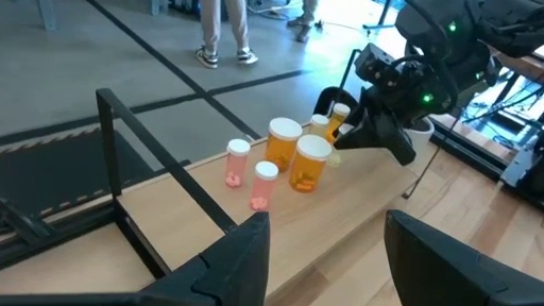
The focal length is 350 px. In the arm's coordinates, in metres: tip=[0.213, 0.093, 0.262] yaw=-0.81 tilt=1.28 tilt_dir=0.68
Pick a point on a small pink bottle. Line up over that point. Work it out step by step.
Small pink bottle: pixel (239, 146)
Where the gripper would land: below the picture
Offset right in the picture ≈ -0.035 m
Offset up in the picture ≈ 0.264 m
Picture right, in the arm's axes = (cos(yaw), sin(yaw)) = (cos(-0.81), sin(-0.81)) = (0.689, -0.724)
Picture up, in the arm's axes = (-sin(yaw), cos(yaw)) = (0.724, 0.689)
Move = offset right * picture right + offset up * picture up = -0.035 * (0.689, -0.724) + 0.264 * (0.724, 0.689) = (0.167, 0.207) m
Target = tip + move = (0.213, 0.093) + (0.167, 0.207) = (0.380, 0.300) m
Length of the move = sqrt(0.167^2 + 0.207^2) = 0.266 m
Already lined up (within 0.02 m)? 0.266 >= 0.02, so no
